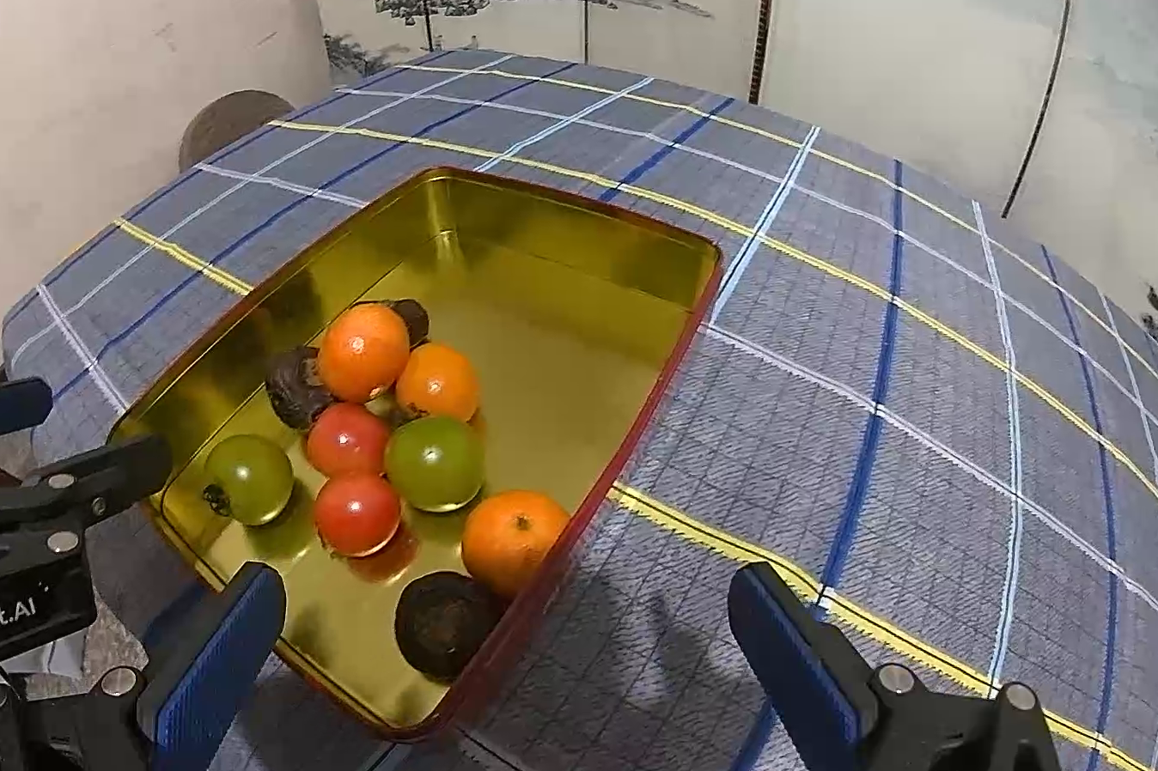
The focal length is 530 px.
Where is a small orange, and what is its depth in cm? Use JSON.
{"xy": [363, 352], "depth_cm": 19.1}
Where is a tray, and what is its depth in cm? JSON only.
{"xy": [574, 301], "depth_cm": 27.0}
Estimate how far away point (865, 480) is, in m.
0.194
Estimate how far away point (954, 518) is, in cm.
17.7
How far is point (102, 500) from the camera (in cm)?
10.5
